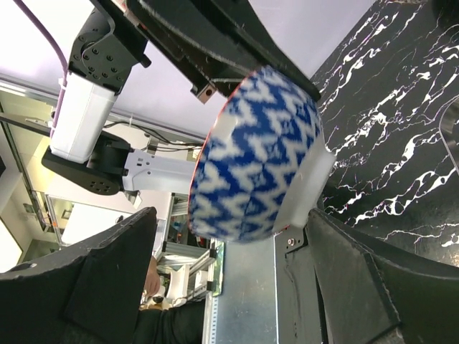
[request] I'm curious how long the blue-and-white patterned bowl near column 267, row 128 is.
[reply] 3.7 inches.
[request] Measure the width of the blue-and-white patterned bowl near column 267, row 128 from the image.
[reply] 1.8 inches.
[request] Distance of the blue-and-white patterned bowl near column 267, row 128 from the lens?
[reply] 5.3 inches.
